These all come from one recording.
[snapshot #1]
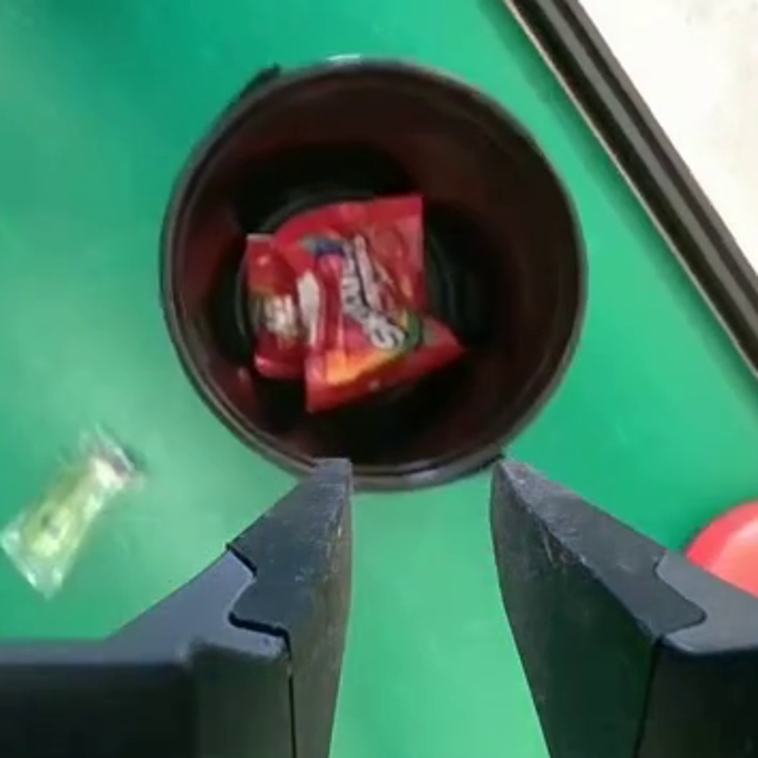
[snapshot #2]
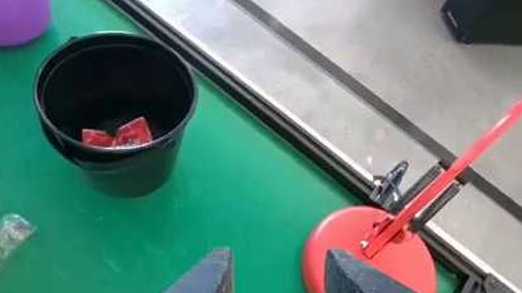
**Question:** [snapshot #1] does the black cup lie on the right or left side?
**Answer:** right

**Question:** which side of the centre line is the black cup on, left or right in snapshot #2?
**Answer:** left

